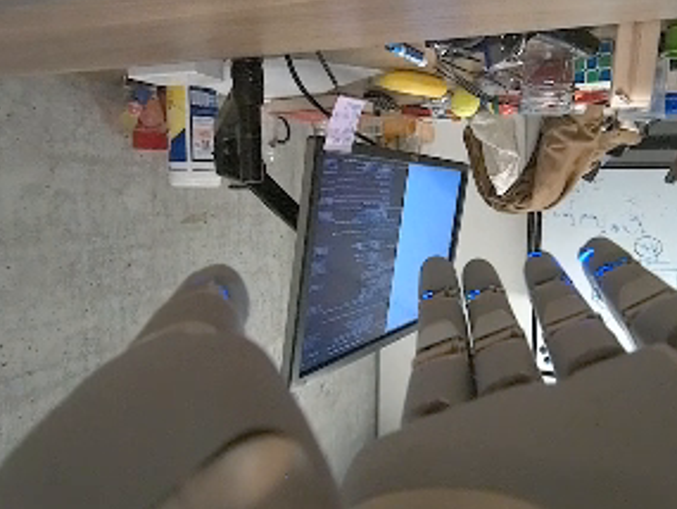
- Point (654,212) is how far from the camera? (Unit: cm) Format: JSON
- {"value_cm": 178}
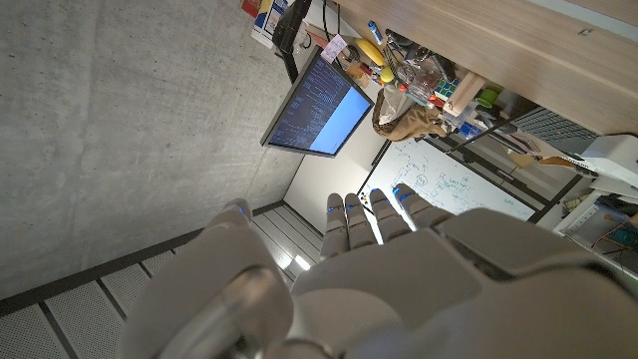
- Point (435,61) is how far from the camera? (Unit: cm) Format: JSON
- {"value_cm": 60}
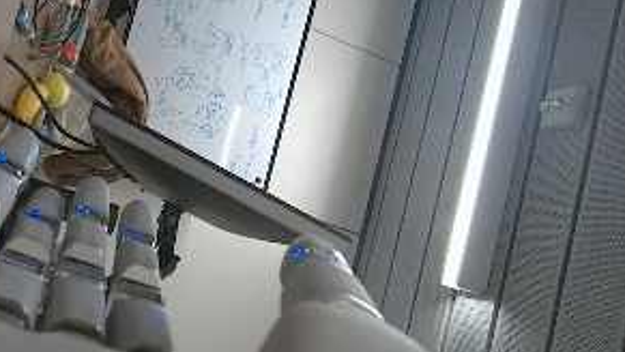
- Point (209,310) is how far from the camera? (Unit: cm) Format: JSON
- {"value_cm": 229}
